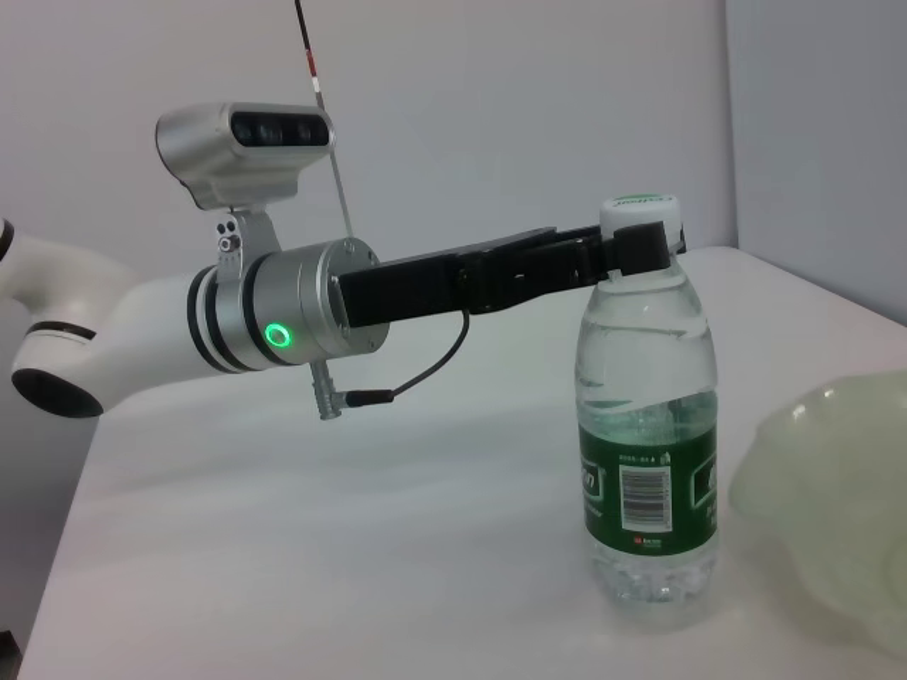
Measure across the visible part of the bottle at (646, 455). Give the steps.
Actual size ≈ 18.6 cm
Opposite edges: (646, 194), (646, 608)
Size in the image = 608 - 194 = 414 px
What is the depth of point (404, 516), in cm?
50.1
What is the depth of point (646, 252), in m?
0.34
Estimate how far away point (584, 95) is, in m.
0.76
